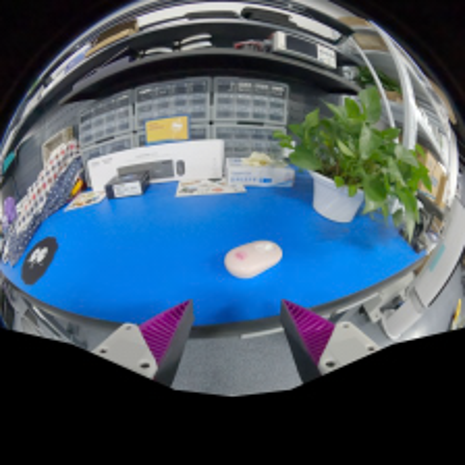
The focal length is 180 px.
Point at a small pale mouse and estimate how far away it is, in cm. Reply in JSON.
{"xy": [252, 258], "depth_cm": 26.8}
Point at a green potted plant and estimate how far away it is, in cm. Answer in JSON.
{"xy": [349, 160], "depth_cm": 29.1}
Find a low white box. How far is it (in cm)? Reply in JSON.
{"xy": [237, 171], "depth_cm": 54.2}
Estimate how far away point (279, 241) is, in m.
0.349
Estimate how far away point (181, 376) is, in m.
0.695
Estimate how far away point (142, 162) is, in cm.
54.5
